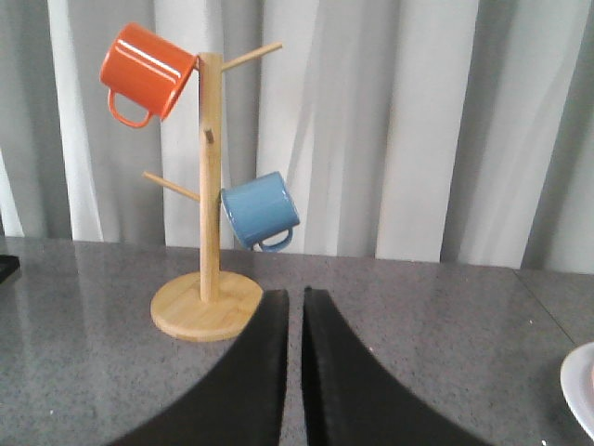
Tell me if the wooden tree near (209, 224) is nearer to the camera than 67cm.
Yes
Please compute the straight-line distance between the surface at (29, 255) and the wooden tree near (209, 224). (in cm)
The distance is about 30.2cm.
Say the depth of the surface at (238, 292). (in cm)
The surface at (238, 292) sits about 56.1cm away.
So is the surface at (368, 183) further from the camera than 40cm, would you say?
Yes
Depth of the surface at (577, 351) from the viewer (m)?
That's 0.455m.
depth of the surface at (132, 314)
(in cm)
About 52.6cm.
